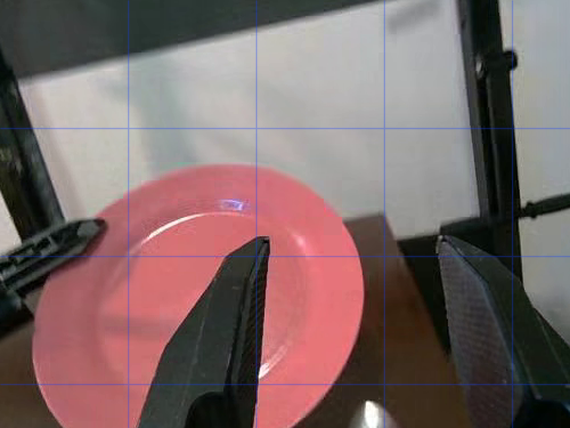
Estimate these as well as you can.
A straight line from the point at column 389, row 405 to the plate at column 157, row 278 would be 189 millimetres long.
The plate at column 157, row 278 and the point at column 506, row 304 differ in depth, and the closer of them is the point at column 506, row 304.
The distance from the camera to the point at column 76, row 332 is 304 millimetres.
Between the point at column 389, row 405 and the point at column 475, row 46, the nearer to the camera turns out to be the point at column 389, row 405.
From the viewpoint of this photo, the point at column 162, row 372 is 74 millimetres away.
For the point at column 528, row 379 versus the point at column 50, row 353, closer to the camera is the point at column 528, row 379.
